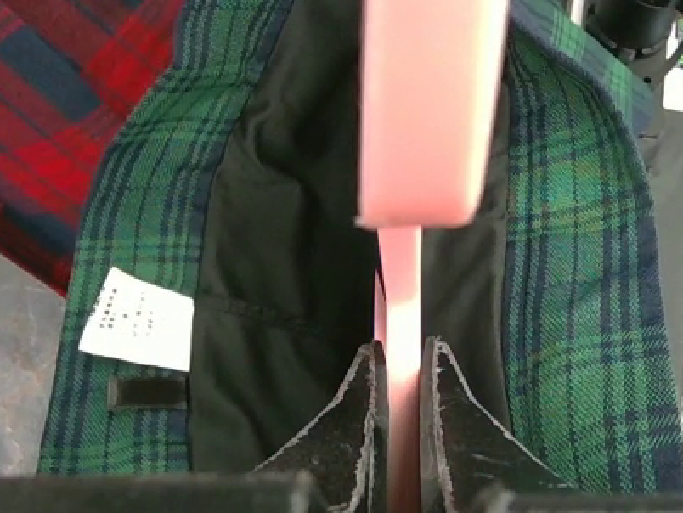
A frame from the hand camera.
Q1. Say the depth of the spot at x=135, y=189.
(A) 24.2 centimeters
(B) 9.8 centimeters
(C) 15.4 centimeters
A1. (A)

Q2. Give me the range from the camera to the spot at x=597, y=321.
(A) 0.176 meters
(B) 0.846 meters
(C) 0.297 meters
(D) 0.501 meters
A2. (A)

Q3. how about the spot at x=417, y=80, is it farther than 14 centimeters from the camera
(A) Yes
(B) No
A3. (B)

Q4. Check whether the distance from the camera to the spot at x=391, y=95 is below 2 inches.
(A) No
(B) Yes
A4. (A)

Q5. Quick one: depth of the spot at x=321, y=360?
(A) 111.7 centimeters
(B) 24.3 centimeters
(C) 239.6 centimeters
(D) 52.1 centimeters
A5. (B)

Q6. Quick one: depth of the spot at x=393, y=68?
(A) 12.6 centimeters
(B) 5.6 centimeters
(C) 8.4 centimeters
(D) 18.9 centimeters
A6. (C)

